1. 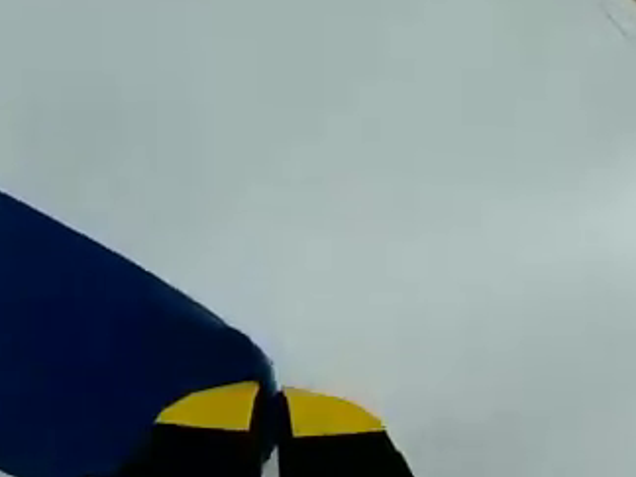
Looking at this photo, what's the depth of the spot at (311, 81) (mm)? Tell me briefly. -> The camera depth at the spot at (311, 81) is 203mm.
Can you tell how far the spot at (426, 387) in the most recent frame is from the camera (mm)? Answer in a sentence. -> The camera is separated from the spot at (426, 387) in the most recent frame by 160mm.
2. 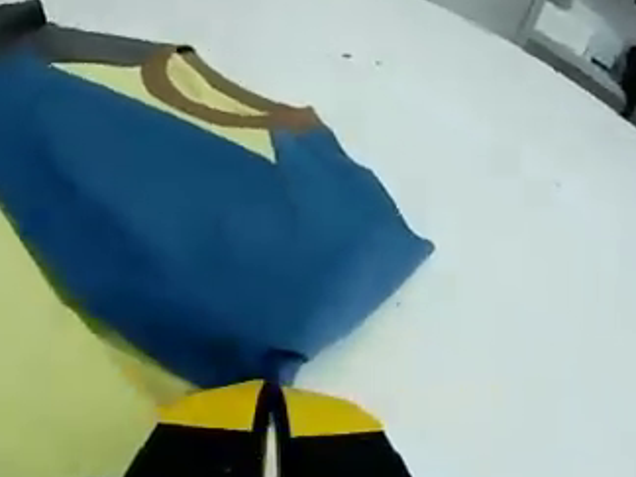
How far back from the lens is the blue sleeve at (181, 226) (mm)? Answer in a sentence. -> The z-distance from the camera to the blue sleeve at (181, 226) is 168mm.
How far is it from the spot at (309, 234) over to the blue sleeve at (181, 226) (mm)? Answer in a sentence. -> The distance separating the spot at (309, 234) and the blue sleeve at (181, 226) is roughly 58mm.
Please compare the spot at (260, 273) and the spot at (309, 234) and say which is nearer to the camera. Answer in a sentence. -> In this photo, of the spot at (260, 273) and the spot at (309, 234), the one closer to the camera is the spot at (260, 273).
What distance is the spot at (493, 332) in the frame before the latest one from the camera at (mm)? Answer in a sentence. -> Along the camera's viewing axis, the spot at (493, 332) in the frame before the latest one is 177mm out.
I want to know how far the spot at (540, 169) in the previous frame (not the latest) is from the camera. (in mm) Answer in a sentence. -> In camera coordinates, the spot at (540, 169) in the previous frame (not the latest) has a depth of 226mm.
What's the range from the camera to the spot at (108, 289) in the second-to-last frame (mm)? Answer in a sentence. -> From the lens, the spot at (108, 289) in the second-to-last frame is about 134mm away.
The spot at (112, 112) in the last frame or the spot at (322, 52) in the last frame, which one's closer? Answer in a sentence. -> Between the spot at (112, 112) in the last frame and the spot at (322, 52) in the last frame, the nearer to the camera turns out to be the spot at (112, 112) in the last frame.
